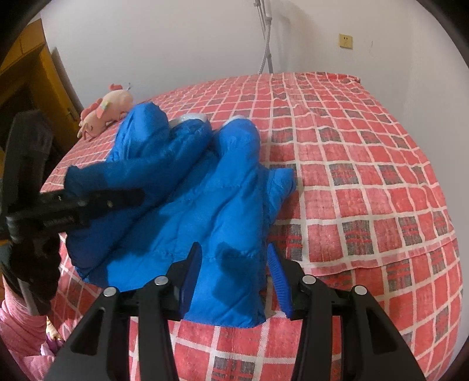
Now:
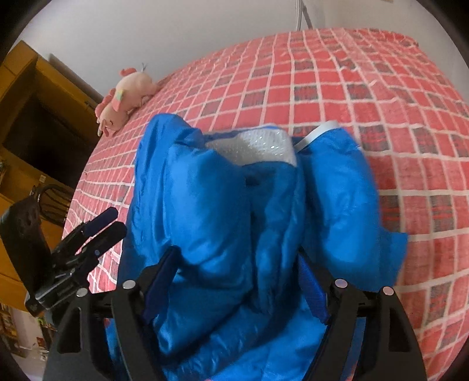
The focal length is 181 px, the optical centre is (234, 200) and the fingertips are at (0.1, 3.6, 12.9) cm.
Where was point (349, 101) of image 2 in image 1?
[271, 117]
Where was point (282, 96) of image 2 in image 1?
[224, 116]
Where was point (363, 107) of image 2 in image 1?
[280, 120]
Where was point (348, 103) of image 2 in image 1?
[270, 118]
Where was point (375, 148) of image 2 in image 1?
[281, 141]
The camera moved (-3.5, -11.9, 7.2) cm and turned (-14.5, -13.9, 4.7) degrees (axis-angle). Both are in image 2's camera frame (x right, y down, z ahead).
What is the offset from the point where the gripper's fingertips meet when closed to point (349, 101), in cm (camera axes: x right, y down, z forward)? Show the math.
Same point in image 1: (271, 117)
Lens distortion: too large to triangulate
Depth ≈ 20.3 cm
Right of the camera ≈ 17.5 cm
Down from the camera ≈ -15.1 cm
From the fingertips = (right, down, depth) − fingertips = (17.5, -15.1, 20.3) − (0.1, 3.6, 12.9) = (17.4, -18.7, 7.4) cm
Between the fingers? no
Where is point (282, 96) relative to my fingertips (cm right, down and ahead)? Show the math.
Same point in image 1: (224, 116)
Lens distortion: too large to triangulate
Depth ≈ 26.1 cm
Right of the camera ≈ 8.1 cm
Down from the camera ≈ -17.4 cm
From the fingertips = (right, down, depth) − fingertips = (8.1, -17.4, 26.1) − (0.1, 3.6, 12.9) = (8.0, -21.0, 13.2) cm
Between the fingers? no
